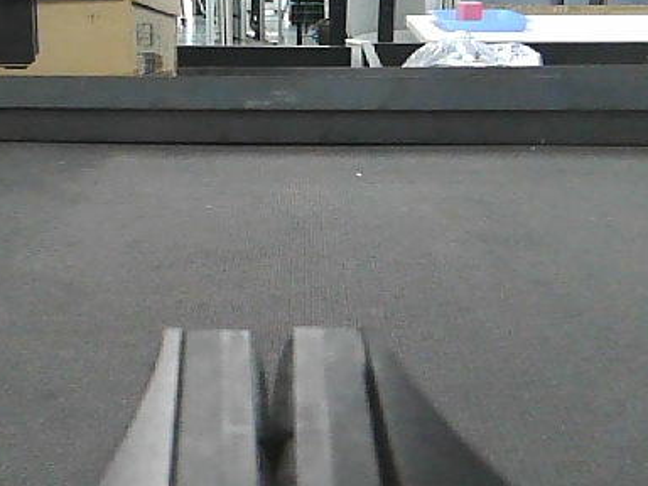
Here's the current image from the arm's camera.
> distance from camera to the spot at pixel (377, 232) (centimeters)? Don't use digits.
Sixty-six centimetres
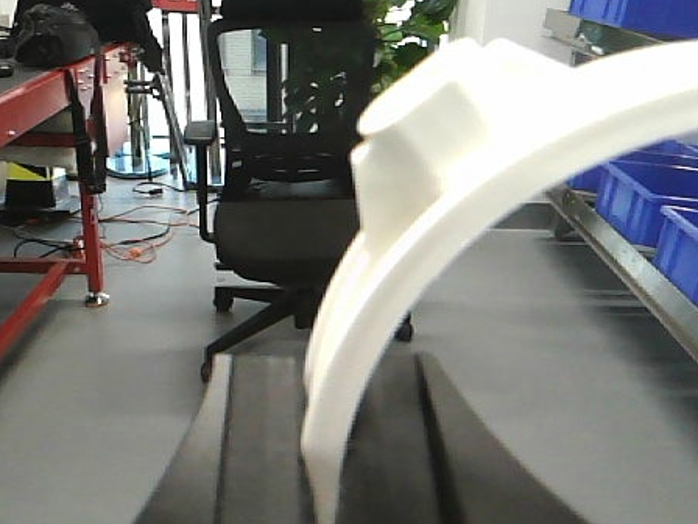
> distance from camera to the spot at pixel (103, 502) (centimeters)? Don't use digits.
One hundred sixty-three centimetres
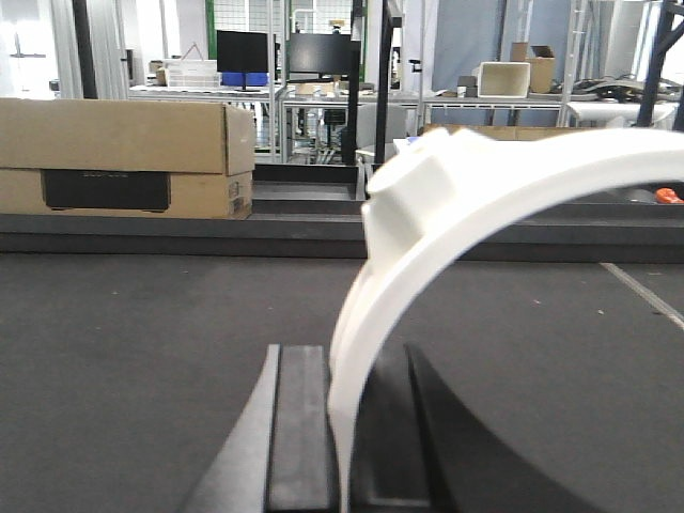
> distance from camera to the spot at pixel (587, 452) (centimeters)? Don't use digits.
Fifty-four centimetres
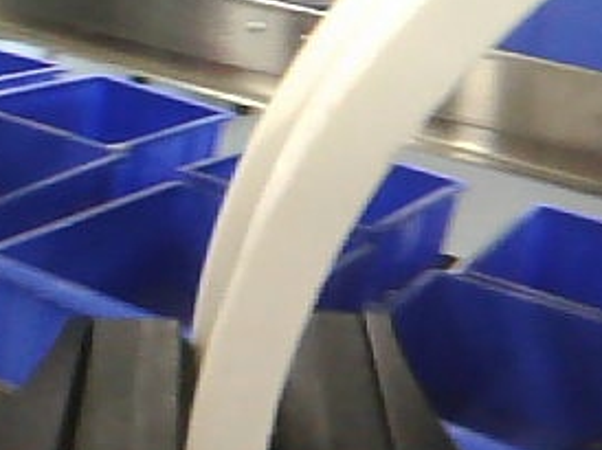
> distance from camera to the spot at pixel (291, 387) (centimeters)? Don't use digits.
Ten centimetres
